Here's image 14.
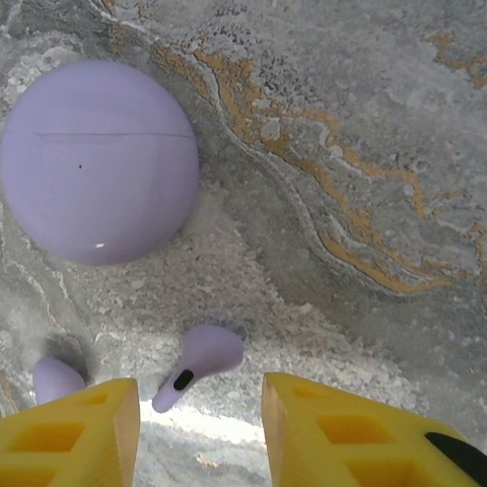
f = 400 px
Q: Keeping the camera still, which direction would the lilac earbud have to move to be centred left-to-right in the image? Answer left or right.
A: right
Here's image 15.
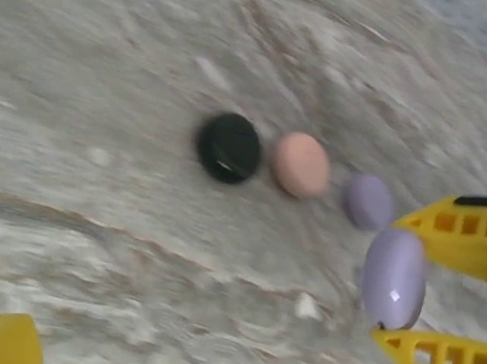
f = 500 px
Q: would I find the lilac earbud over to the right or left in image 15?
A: right
